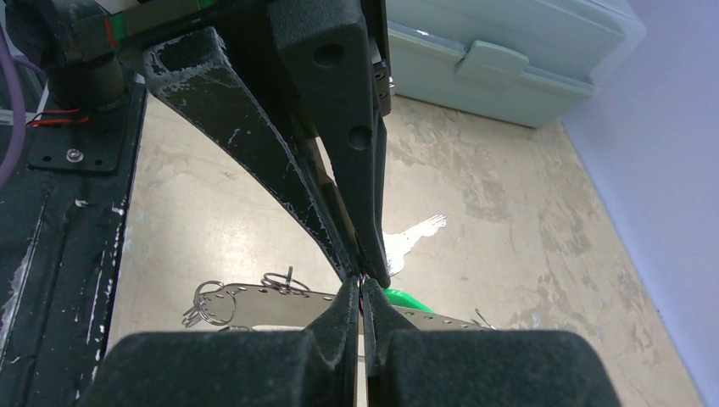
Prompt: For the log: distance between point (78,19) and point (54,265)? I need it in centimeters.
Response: Roughly 20.4 cm

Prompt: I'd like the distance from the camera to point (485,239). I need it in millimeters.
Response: Roughly 502 mm

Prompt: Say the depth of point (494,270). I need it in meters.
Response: Roughly 0.483 m

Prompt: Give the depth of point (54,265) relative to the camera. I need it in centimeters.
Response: Roughly 31.2 cm

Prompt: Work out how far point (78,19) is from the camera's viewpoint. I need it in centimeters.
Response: Roughly 28.8 cm

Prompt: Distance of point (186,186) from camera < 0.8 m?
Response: Yes

